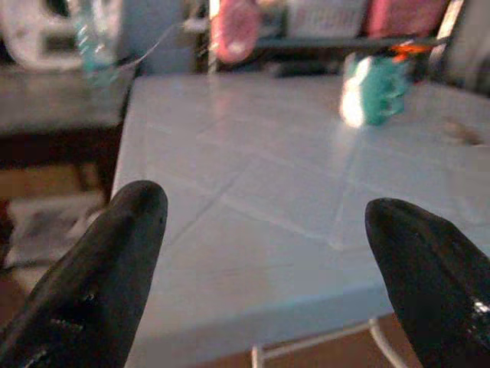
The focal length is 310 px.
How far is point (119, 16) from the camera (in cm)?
80.8
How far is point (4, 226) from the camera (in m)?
1.053
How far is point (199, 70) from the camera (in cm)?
102.1
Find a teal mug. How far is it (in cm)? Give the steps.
Pixel: (375, 87)
Endpoints: (343, 88), (404, 95)
Size in pixels = sqrt((404 - 343)**2 + (95 - 88)**2) = 61 px
Actual size ~ 8.5 cm
Depth = focal length * actual size / size in pixels = 310 * 8.5 / 61 = 43.2 cm
